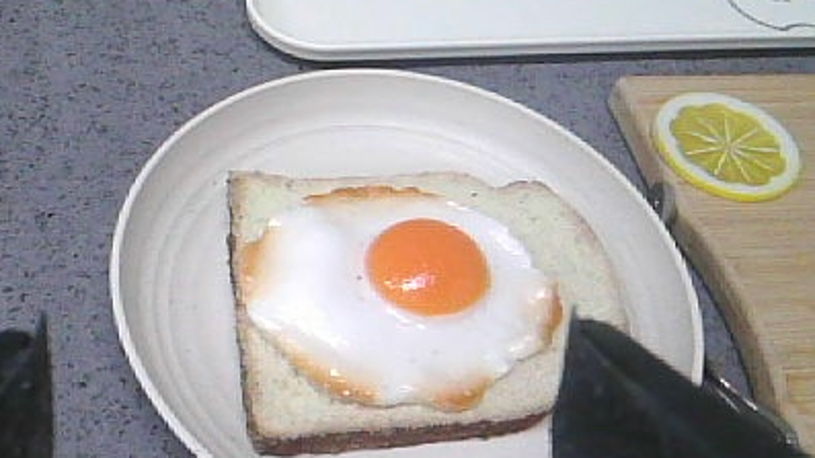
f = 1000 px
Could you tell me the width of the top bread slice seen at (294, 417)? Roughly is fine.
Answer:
Roughly 13 cm.
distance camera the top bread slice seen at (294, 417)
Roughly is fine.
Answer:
Roughly 31 cm.
